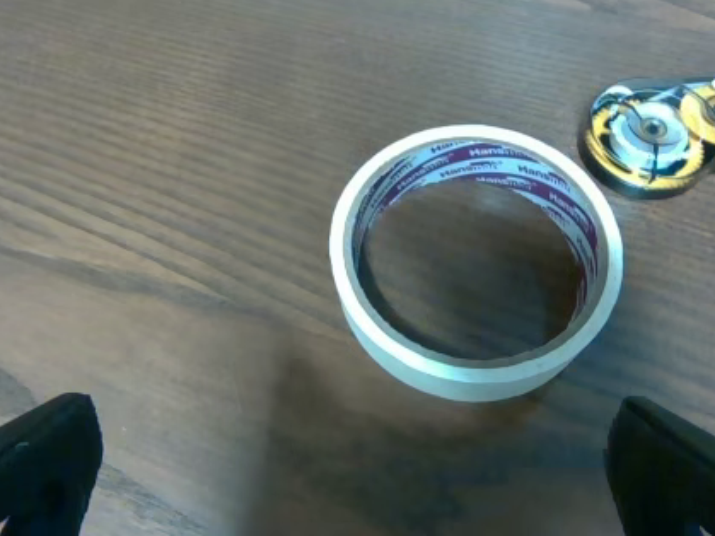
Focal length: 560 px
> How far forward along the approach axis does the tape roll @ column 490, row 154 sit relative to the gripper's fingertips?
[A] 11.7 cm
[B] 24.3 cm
A
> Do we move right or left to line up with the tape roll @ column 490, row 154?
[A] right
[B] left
A
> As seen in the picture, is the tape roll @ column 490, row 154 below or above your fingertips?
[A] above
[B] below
A
